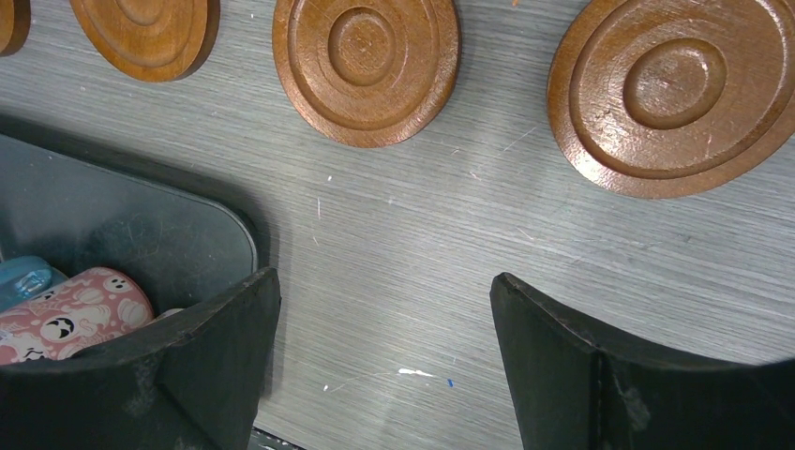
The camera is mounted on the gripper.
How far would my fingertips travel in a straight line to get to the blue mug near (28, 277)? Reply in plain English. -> Straight-line range from the fingertips to the blue mug near (28, 277): 371 millimeters.
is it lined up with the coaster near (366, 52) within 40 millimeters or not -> Yes
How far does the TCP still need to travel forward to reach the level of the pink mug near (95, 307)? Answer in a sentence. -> Along the tool axis, the pink mug near (95, 307) sits beyond the tool tip by 85 millimeters.
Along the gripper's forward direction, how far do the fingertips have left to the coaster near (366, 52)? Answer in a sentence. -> The gripper's remaining advance to be level with the coaster near (366, 52) is 140 millimeters.
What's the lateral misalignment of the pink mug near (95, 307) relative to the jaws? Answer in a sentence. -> Seen from the wrist camera, the pink mug near (95, 307) is offset from the fingertips by 245 millimeters left.
